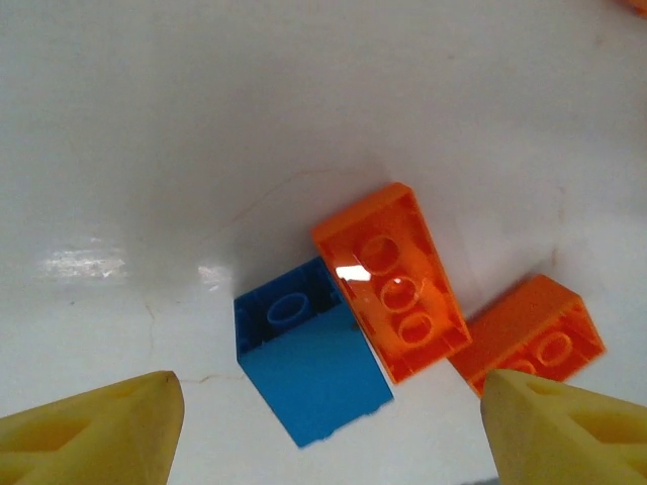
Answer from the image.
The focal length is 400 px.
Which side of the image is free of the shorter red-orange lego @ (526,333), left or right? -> left
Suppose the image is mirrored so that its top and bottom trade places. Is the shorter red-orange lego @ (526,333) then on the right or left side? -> right
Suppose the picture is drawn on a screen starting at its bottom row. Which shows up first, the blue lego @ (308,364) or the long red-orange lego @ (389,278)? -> the blue lego
